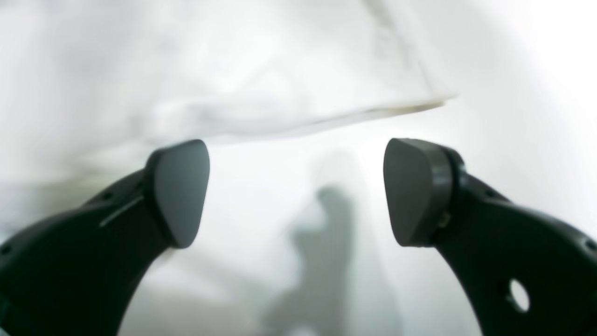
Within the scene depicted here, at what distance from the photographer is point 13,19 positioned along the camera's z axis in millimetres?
135
